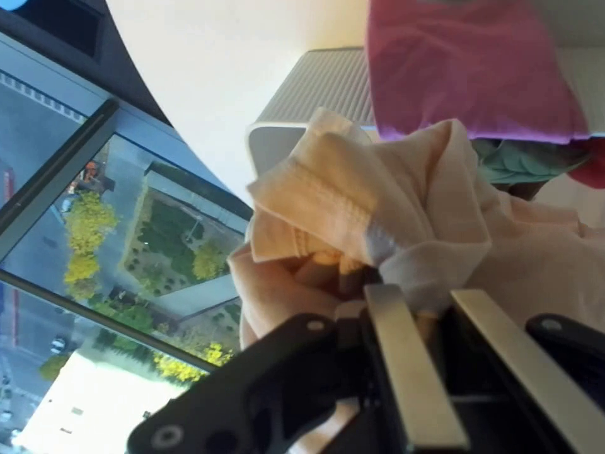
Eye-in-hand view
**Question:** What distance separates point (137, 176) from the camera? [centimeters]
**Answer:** 208.4 cm

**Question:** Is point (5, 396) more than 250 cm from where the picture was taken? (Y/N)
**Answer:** N

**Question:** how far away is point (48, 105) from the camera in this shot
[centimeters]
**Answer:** 204.6 cm

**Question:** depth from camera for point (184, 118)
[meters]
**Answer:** 0.642 m

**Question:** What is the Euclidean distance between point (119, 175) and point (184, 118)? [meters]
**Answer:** 1.541 m

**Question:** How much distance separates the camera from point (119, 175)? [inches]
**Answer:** 80.5 in

